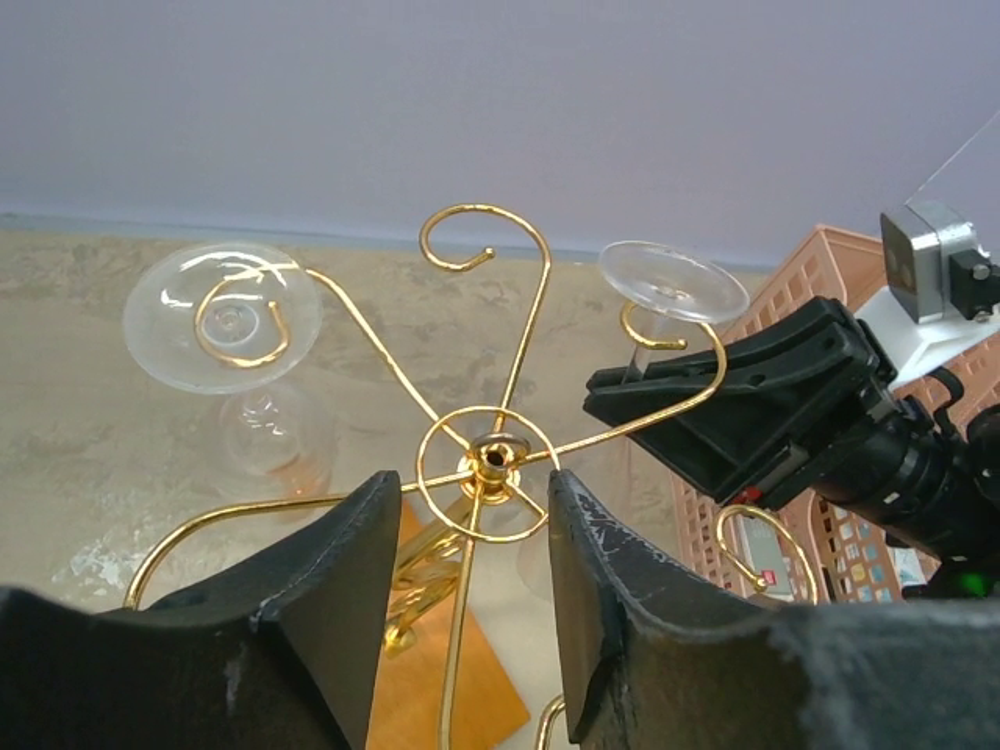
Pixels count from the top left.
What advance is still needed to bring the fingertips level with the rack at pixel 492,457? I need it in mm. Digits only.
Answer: 51
